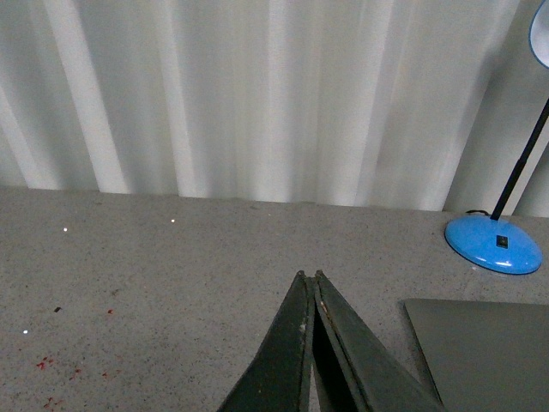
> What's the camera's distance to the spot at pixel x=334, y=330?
0.074 metres
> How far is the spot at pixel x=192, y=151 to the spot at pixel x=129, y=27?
0.207 metres
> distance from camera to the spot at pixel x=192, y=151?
0.589 metres
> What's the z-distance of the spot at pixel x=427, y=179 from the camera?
0.611 metres
